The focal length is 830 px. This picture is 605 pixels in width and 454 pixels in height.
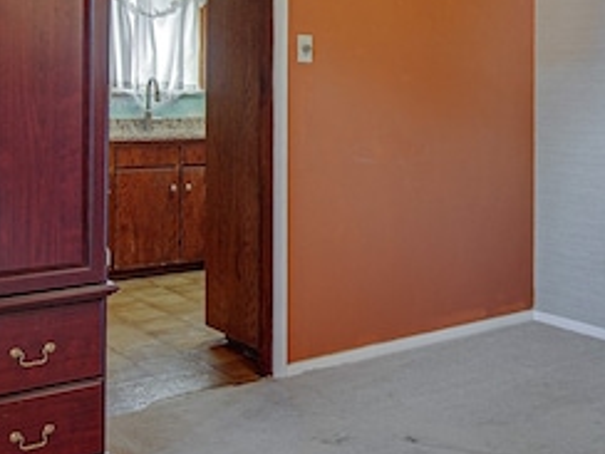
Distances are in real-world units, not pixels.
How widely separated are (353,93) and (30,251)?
1761 mm

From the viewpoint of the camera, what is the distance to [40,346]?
8.98 ft

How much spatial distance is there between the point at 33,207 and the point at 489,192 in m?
2.51

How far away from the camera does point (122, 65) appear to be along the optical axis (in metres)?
6.63

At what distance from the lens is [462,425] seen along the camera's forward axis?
318 cm

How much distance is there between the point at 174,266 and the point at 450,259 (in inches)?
103

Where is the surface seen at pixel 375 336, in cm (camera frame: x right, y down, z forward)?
(37, 53, 414)

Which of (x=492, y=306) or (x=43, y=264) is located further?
(x=492, y=306)

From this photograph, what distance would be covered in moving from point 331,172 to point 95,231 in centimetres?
141

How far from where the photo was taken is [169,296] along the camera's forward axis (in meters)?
5.66

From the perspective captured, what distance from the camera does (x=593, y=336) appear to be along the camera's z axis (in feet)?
14.0

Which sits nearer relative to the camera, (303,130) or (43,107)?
(43,107)

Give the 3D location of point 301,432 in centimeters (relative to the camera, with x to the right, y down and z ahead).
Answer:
(2, 75, 323)

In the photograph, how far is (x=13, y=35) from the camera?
2613mm

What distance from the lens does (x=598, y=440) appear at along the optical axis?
2.95 metres

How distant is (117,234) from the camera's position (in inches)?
240

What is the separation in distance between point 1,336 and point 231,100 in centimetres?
185

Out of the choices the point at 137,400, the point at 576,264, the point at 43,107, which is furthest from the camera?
the point at 576,264

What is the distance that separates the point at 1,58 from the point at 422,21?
2.17 m

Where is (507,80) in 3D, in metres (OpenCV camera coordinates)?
(1.13, -0.81, 4.44)

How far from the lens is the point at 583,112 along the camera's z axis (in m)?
4.24

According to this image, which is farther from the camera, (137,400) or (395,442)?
(137,400)

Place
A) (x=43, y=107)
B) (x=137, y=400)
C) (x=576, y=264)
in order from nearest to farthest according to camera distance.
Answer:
(x=43, y=107)
(x=137, y=400)
(x=576, y=264)
